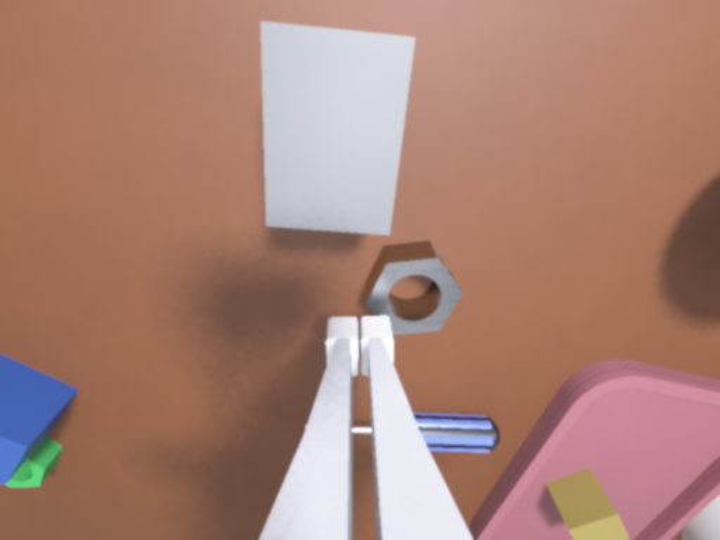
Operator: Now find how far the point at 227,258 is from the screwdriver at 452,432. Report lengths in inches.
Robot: 5.2
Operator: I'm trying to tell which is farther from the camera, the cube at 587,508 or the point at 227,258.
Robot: cube at 587,508
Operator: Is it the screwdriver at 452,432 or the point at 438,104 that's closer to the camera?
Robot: point at 438,104
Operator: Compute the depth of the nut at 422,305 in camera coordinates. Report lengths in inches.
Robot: 6.1
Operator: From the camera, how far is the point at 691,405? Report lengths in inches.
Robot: 7.5
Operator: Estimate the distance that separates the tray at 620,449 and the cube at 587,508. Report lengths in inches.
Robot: 1.4
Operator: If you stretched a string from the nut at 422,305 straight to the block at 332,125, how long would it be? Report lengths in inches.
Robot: 3.4
